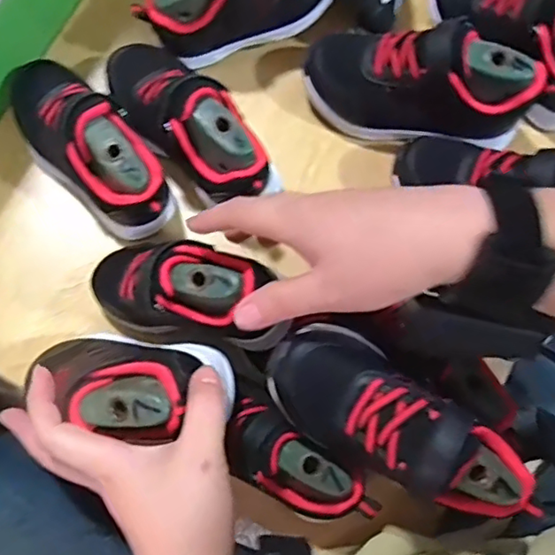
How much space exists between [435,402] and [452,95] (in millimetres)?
249

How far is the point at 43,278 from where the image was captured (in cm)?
47.0

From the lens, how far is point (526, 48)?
19.10 inches

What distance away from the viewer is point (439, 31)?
45.8 centimetres

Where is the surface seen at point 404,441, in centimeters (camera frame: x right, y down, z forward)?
(6.7, 9.1, 32.4)

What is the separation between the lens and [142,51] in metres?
0.483

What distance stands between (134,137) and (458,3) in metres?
0.298

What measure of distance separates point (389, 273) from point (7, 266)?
1.060 feet

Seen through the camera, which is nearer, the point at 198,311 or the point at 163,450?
the point at 163,450

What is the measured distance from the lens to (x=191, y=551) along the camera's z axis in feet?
0.959

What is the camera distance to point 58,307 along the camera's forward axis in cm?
45.2

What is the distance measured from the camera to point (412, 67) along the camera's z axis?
0.468m

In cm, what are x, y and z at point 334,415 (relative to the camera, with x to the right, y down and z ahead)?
(3.0, 8.1, 34.0)

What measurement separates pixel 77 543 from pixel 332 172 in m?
0.352

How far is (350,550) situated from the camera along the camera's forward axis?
430 millimetres

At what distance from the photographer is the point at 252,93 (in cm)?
51.5

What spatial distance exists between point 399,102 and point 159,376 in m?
0.290

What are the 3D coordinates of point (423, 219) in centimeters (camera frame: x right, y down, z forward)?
(6.8, -2.6, 29.3)

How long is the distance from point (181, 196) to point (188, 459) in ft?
0.838

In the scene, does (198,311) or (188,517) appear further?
(198,311)
